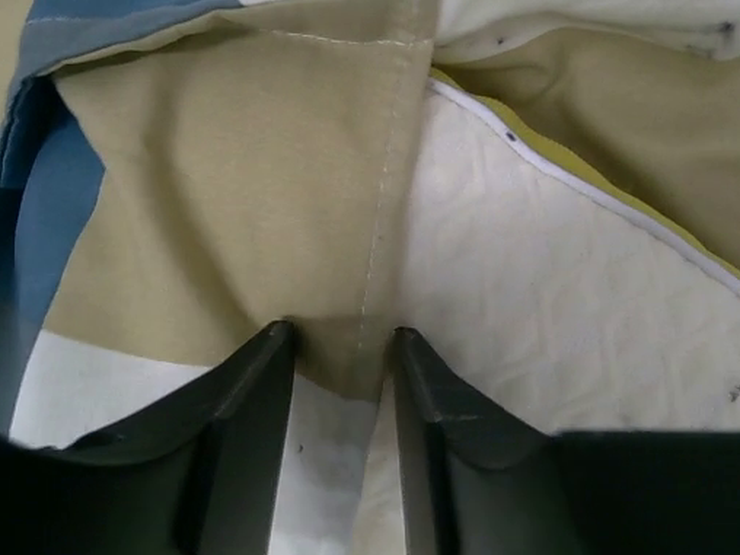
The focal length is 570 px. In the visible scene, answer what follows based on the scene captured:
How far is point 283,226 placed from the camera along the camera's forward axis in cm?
15.3

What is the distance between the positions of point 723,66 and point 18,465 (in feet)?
0.575

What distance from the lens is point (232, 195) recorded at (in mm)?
157

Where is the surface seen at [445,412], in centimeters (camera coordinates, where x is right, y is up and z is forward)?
(1.1, -2.1, 8.8)

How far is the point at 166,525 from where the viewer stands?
67 mm

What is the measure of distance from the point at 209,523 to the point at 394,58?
118 millimetres

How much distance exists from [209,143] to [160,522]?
0.385 ft

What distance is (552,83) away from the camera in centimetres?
15.5

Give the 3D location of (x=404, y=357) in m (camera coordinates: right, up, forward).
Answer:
(0.007, -0.017, 0.122)

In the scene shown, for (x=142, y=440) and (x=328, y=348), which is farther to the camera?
(x=328, y=348)

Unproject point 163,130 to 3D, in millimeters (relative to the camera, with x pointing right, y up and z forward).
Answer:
(-59, 42, 161)

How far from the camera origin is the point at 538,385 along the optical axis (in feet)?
0.453

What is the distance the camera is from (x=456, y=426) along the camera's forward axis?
0.082 m

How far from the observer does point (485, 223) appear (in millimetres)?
145

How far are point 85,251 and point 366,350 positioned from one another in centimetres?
9.1

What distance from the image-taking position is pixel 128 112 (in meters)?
0.160

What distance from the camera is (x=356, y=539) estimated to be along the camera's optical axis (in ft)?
0.503

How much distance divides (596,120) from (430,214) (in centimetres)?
5.3

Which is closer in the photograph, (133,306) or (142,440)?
(142,440)

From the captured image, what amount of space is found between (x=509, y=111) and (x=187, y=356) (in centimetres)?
11.0

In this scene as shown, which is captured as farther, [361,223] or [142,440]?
[361,223]
